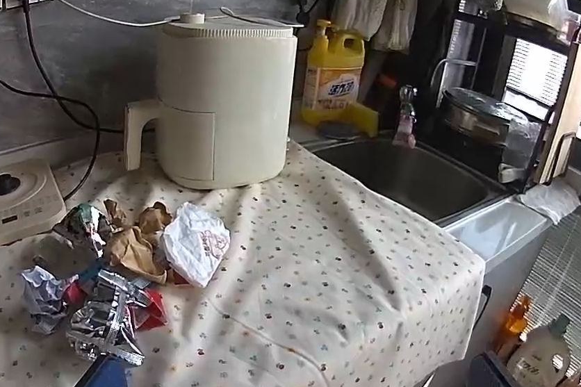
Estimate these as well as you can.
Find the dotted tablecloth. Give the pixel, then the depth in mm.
295,294, 492 millimeters

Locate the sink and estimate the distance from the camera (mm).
406,176, 972 millimeters

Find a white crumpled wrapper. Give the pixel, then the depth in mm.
196,244, 484 millimeters

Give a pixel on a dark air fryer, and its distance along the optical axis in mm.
Dark air fryer not found

